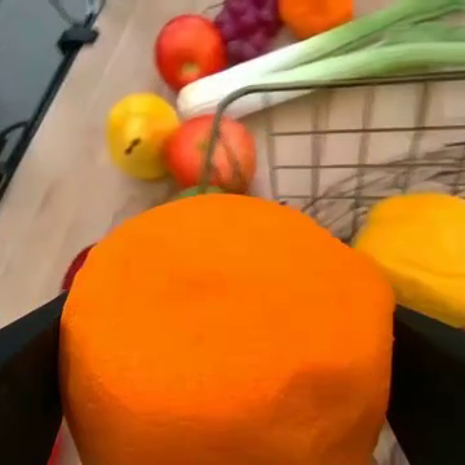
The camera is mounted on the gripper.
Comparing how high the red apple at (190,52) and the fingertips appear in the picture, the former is higher.
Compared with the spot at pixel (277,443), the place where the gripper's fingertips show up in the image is higher.
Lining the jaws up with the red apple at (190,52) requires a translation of 0 centimetres left and 8 centimetres up.
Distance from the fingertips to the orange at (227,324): 4 centimetres.
